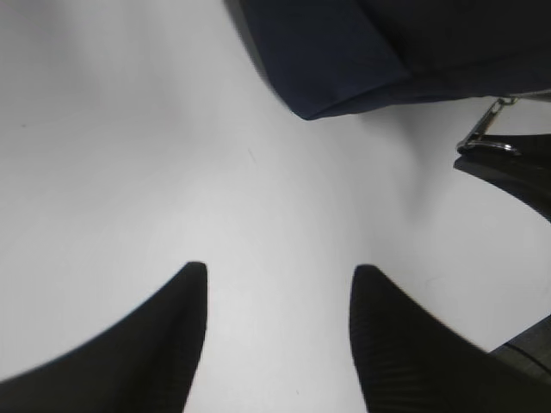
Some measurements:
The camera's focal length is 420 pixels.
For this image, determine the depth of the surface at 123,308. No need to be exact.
approx. 0.25 m

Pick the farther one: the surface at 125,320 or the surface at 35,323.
the surface at 35,323

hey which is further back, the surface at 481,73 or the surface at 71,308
the surface at 71,308

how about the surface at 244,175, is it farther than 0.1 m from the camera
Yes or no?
yes

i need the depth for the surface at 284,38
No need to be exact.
approx. 0.23 m

